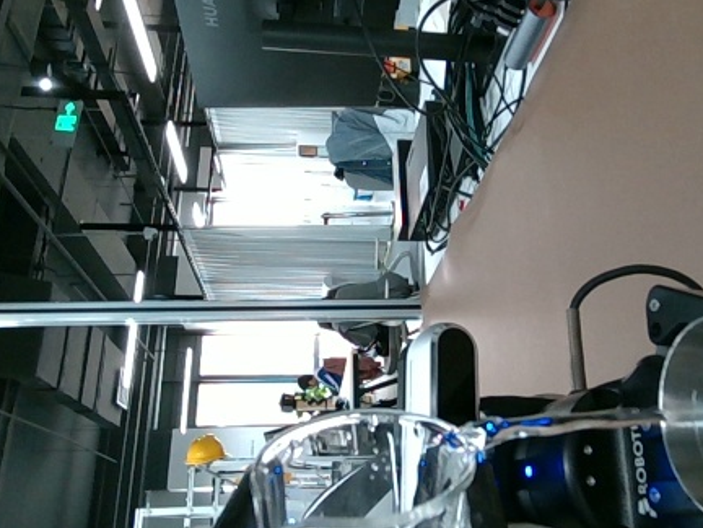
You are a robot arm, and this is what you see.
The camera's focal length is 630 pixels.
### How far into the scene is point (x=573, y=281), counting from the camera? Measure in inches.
23.4 inches.

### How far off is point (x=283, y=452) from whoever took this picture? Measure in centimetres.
15.6 centimetres.

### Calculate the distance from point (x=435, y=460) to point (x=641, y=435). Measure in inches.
5.6 inches.

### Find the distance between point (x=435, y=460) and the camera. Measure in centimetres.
15.2 centimetres.

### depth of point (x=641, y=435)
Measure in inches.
9.8 inches.

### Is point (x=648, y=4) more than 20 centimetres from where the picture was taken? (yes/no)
Yes.

